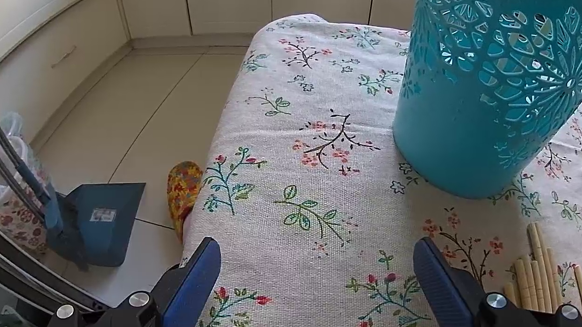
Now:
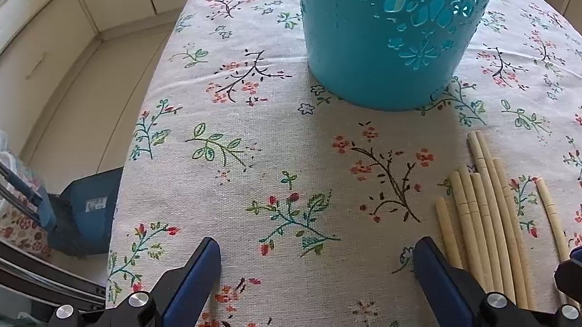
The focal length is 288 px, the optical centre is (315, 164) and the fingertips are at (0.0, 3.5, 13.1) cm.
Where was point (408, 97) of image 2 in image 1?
[486, 188]
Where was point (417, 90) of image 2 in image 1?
[495, 182]
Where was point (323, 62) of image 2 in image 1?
[419, 144]
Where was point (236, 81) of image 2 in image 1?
[325, 144]
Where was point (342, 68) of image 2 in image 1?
[441, 156]
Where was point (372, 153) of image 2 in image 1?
[456, 239]
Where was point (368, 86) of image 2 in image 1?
[458, 175]
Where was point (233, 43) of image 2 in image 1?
[316, 99]
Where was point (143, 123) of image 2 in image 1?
[219, 169]
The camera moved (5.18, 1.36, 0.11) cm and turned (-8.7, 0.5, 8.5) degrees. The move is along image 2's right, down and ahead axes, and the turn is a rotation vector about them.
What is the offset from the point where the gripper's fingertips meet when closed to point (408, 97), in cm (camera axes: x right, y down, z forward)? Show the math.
In image 1: (486, 188)
Lens distortion: too large to triangulate
Estimated depth ≈ 15.2 cm
Right of the camera ≈ 5.2 cm
Down from the camera ≈ -3.8 cm
From the fingertips = (right, down, depth) - fingertips = (5.2, -3.8, 15.2) - (0.0, 3.5, 13.1) = (5.2, -7.3, 2.1) cm
Between the fingers? no
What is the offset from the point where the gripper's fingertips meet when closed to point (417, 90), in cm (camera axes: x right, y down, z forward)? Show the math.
In image 1: (495, 182)
Lens distortion: too large to triangulate
Estimated depth ≈ 14.8 cm
Right of the camera ≈ 5.6 cm
Down from the camera ≈ -4.1 cm
From the fingertips = (right, down, depth) - fingertips = (5.6, -4.1, 14.8) - (0.0, 3.5, 13.1) = (5.6, -7.6, 1.7) cm
Between the fingers? no
